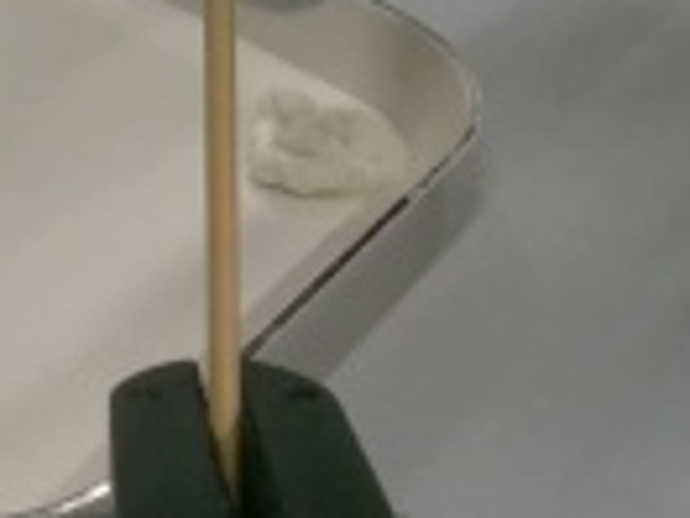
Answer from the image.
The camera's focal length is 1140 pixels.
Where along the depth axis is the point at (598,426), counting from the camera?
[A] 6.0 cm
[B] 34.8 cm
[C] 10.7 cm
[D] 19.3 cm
D
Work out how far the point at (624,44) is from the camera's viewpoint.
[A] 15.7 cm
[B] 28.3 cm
B
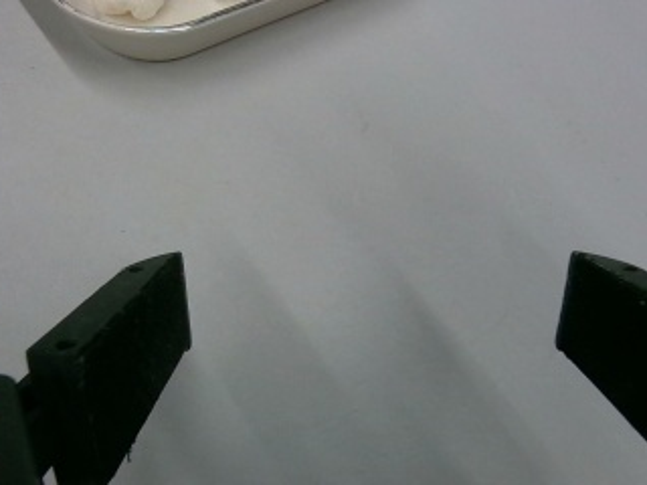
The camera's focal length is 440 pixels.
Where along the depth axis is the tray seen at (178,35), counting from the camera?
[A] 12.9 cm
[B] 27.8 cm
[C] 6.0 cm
A
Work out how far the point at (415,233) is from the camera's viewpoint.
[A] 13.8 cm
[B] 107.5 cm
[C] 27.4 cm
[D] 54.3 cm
A
